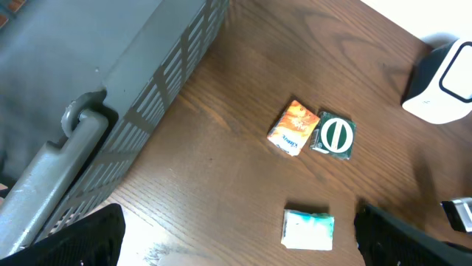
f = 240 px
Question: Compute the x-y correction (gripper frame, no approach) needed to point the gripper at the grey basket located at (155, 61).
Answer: Aligning the claw with the grey basket located at (155, 61) in the gripper's own frame takes 6.1 centimeters to the left and 4.2 centimeters up.

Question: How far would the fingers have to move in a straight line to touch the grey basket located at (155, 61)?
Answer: The grey basket lies roughly 13.5 centimeters from the fingertips.

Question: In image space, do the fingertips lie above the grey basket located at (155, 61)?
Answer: No.

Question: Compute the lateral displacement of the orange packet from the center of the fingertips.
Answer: Compared with the fingertips, the orange packet sits off to the side by 8.2 centimeters to the right.

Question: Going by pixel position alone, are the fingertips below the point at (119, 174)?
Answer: Yes.

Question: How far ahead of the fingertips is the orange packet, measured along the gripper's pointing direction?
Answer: Along the gripper's pointing direction, the orange packet lies ahead of the fingertips by 26.2 centimeters.

